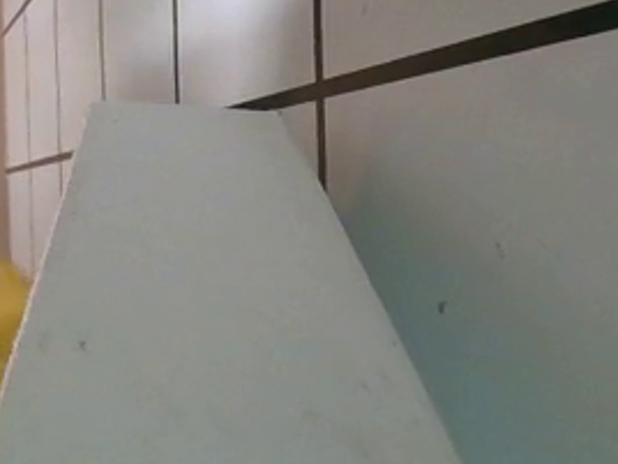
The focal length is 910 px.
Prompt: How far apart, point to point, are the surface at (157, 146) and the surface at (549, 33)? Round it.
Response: Approximately 3 in

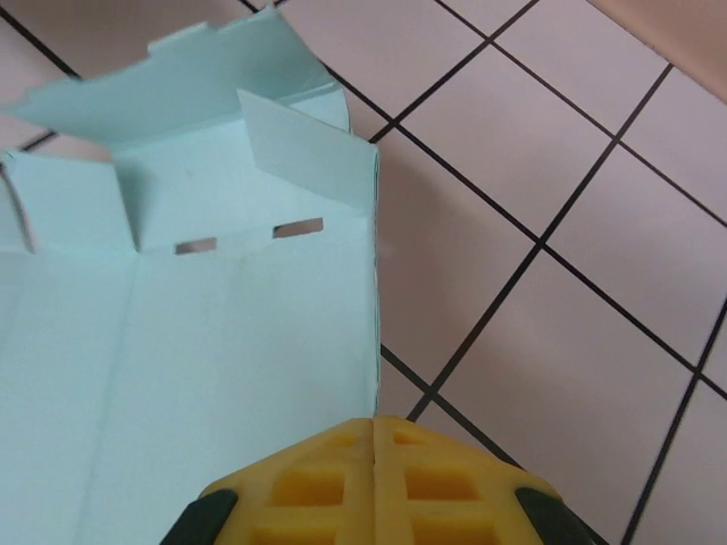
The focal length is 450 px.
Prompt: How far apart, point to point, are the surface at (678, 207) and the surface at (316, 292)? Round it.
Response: Approximately 9 in

